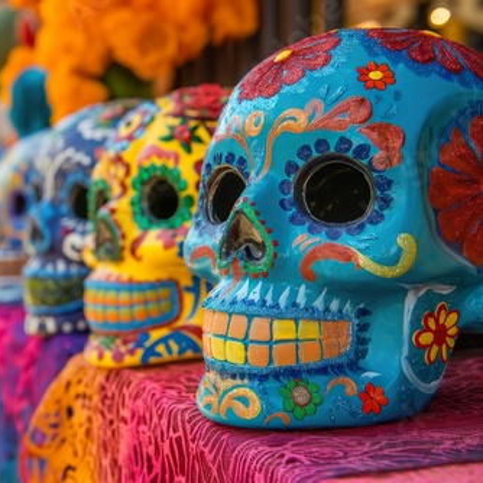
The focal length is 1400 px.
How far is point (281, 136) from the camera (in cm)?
65.9
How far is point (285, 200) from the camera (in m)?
0.661
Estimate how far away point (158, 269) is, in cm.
81.8
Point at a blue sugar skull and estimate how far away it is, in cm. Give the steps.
Location: (64, 219)
Opposite edges: (44, 334), (87, 109)
Size in the image = sqrt((87 - 44)^2 + (334 - 109)^2) = 229 px
Actual size ≈ 16.1 cm
Distance = focal length * actual size / size in the image = 1400 * 16.1 / 229 = 98.4 cm
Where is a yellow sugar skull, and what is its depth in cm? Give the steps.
Location: (148, 232)
Opposite edges: (127, 365), (168, 96)
Size in the image = sqrt((168 - 127)^2 + (365 - 96)^2) = 272 px
Actual size ≈ 15.9 cm
Distance = focal length * actual size / size in the image = 1400 * 15.9 / 272 = 81.8 cm
